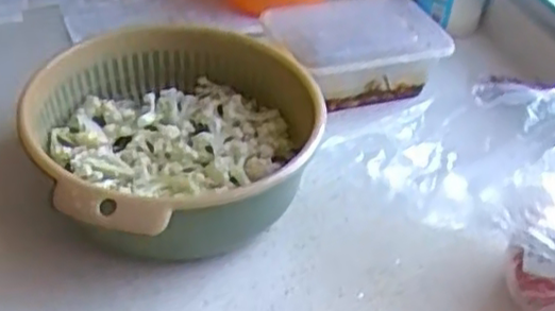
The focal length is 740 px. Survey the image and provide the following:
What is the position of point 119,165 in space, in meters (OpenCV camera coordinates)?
(-0.125, 0.008, 0.587)

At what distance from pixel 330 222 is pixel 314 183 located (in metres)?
0.036

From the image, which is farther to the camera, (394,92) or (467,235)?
(394,92)

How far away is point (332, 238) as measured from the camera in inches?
23.55

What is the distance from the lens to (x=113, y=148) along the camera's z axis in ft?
1.986

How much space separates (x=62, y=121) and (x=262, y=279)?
22.0cm

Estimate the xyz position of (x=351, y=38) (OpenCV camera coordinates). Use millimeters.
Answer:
(73, -116, 742)

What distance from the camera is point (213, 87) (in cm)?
68.6

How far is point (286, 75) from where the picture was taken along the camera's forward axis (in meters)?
0.629

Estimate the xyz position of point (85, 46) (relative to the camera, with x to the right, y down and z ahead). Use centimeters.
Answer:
(-16.2, -9.2, 62.6)

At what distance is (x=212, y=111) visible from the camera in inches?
25.75

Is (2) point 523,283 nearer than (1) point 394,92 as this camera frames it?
Yes

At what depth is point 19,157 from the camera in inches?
23.95

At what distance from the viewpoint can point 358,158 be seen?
611 mm

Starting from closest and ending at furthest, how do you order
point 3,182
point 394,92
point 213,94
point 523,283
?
point 523,283 → point 3,182 → point 213,94 → point 394,92

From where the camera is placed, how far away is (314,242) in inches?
23.26

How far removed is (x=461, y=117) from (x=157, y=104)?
0.264 metres

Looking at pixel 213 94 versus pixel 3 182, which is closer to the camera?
pixel 3 182

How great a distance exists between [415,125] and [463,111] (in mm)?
42

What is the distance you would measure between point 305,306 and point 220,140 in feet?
0.523

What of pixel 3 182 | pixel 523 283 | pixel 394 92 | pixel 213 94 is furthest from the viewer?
pixel 394 92

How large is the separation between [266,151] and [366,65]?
0.155 metres

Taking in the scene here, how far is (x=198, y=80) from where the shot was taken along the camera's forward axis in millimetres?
693
